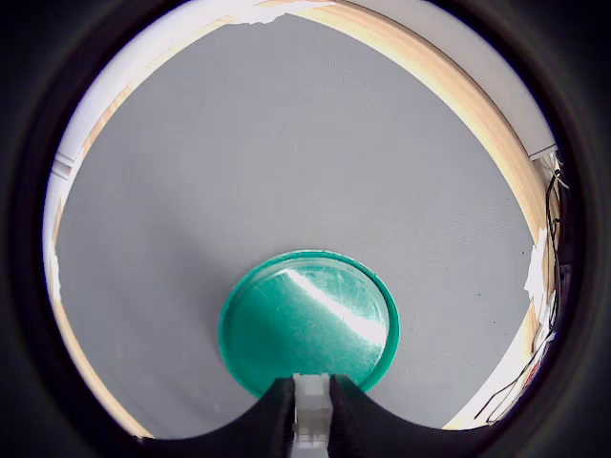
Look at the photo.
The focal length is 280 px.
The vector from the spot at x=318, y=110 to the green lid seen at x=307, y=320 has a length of 109 millimeters.
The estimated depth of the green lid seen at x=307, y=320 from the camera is 119 millimeters.
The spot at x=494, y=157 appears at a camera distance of 143 millimeters.
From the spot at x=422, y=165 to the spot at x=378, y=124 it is 34 millimeters.
